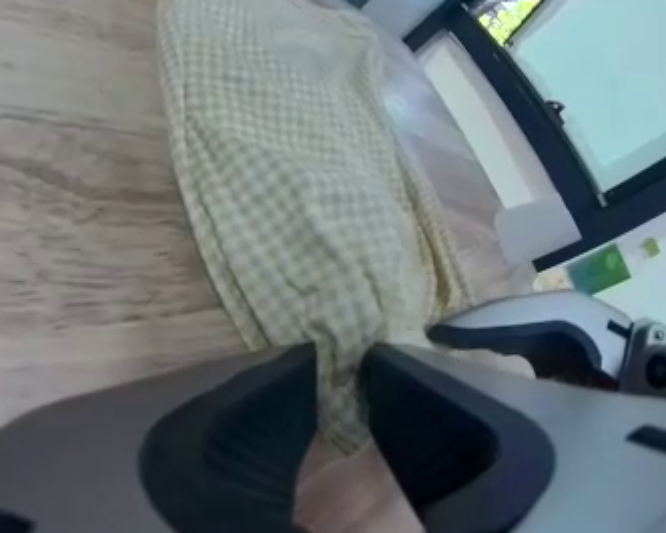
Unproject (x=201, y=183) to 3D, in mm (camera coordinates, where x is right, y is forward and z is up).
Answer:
(-57, 120, 34)

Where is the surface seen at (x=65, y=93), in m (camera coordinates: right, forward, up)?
(-0.112, 0.086, 0.065)

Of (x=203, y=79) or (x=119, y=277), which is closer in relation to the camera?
(x=119, y=277)

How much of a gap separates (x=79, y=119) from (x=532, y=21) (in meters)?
1.469

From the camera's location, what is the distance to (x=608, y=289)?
355 millimetres

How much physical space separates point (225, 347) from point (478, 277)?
0.852 feet

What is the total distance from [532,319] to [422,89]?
0.469 metres

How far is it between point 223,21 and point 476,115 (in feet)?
3.224

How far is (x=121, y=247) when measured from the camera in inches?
3.71

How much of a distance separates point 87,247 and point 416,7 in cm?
116.7

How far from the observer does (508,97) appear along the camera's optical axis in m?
0.760

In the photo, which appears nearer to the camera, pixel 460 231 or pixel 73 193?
pixel 73 193

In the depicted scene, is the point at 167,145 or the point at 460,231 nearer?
the point at 167,145

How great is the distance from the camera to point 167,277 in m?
0.103

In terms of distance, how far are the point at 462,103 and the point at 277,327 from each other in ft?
3.542

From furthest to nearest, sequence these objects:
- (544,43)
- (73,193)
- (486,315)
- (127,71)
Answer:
(544,43) > (486,315) > (127,71) > (73,193)

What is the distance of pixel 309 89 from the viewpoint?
7.02 inches

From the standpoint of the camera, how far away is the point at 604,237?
652mm

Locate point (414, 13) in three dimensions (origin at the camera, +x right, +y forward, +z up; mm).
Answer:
(289, 795, 869)

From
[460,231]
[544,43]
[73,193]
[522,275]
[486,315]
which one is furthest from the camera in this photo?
[544,43]

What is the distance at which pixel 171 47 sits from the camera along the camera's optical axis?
0.385 feet

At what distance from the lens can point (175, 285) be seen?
10.4 cm

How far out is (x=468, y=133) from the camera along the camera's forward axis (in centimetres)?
91.2
